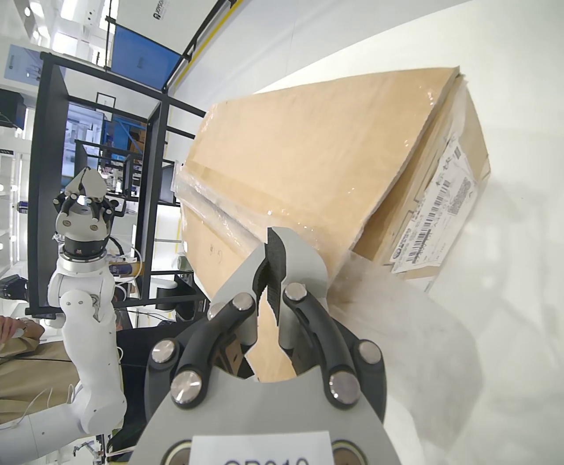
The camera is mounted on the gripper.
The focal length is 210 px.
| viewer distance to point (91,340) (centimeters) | 42 |
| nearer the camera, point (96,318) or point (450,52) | point (450,52) |
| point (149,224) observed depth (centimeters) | 82 |
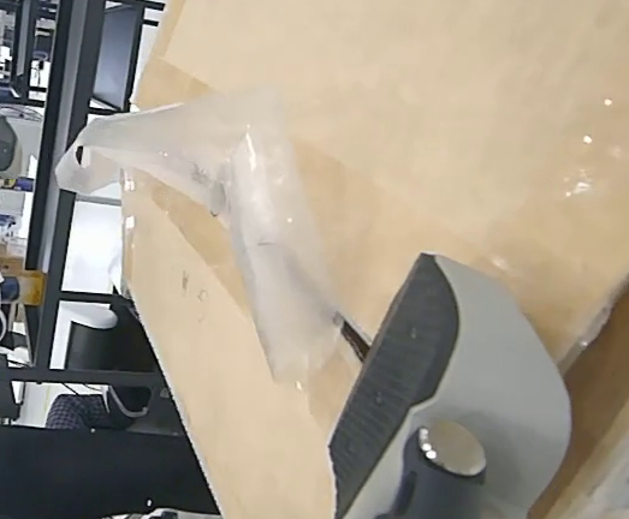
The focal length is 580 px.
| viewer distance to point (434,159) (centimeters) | 15 |
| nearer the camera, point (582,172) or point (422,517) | point (422,517) |
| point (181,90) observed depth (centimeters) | 29 |
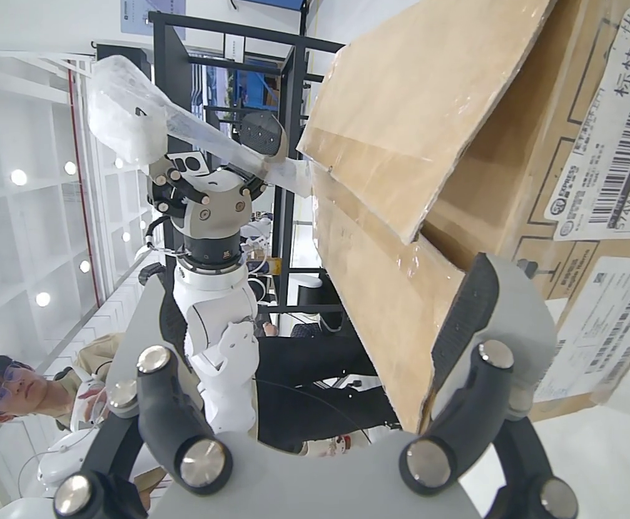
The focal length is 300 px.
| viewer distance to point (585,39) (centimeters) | 9 |
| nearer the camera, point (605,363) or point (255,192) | point (605,363) |
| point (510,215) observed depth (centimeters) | 12 |
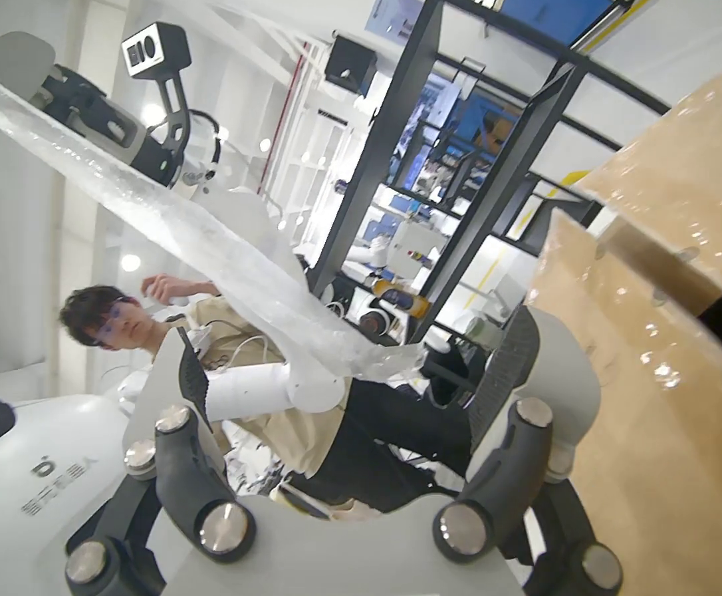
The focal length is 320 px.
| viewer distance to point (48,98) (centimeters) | 24 |
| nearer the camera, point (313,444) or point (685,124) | point (685,124) |
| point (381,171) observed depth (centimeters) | 102 |
